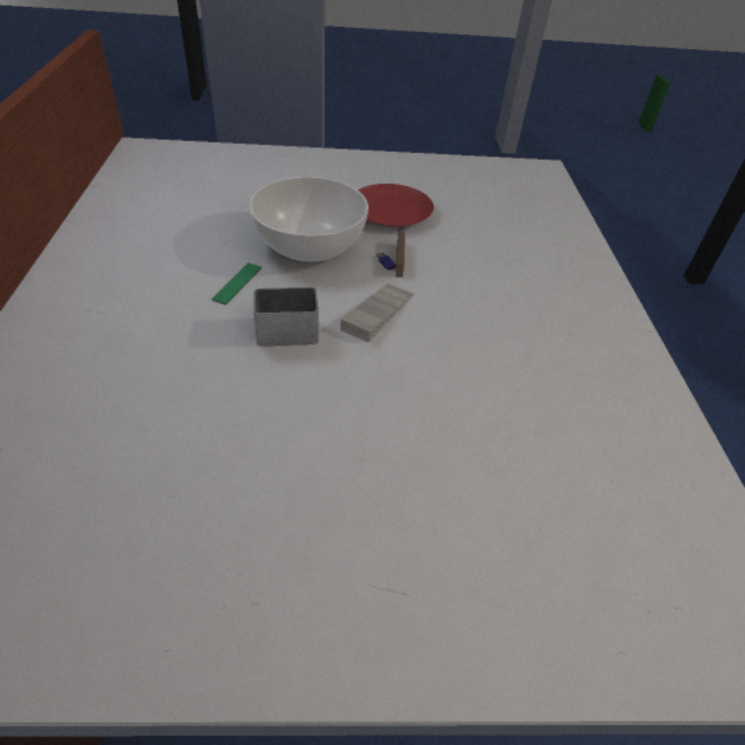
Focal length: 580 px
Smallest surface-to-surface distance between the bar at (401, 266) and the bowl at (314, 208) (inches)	2.2
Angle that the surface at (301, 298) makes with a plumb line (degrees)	0
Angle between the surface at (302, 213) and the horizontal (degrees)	49
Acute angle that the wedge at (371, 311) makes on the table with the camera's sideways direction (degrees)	59
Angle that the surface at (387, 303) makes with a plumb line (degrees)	81
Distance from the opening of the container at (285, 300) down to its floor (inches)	1.9
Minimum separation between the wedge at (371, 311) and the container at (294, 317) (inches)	1.1
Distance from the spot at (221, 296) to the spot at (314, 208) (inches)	9.1
